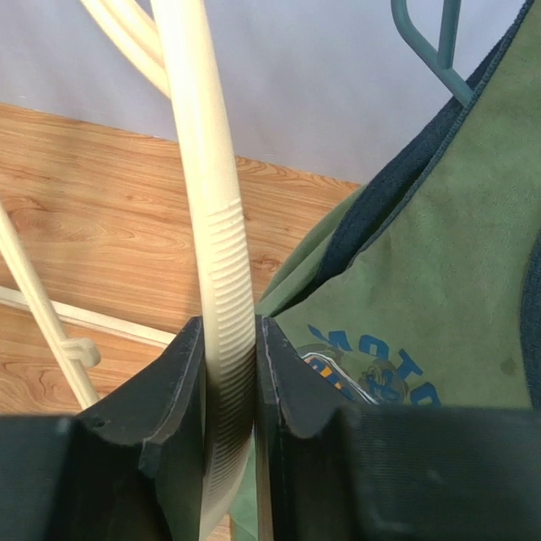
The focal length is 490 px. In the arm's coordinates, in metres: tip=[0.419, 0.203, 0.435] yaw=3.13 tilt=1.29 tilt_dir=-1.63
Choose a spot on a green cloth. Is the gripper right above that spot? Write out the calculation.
Green cloth: at (411, 319)
Going straight down, the gripper lands at: (226, 327)
Offset right in the picture ≈ 0.124 m
Offset up in the picture ≈ 0.041 m
Picture right, in the arm's axes = (cos(yaw), sin(yaw)) = (cos(3.13), sin(3.13)) = (-1.000, 0.012)
Picture up, in the arm's axes = (-sin(yaw), cos(yaw)) = (-0.012, -1.000)
Move = offset right * picture right + offset up * picture up = 0.124 * (-1.000, 0.012) + 0.041 * (-0.012, -1.000) = (-0.124, -0.040) m
New position = tip + move = (0.419, 0.203) + (-0.124, -0.040) = (0.295, 0.163) m
Length of the move = sqrt((-0.124)^2 + (-0.040)^2) = 0.130 m
Lined up (within 0.02 m)? 0.130 >= 0.02, so no
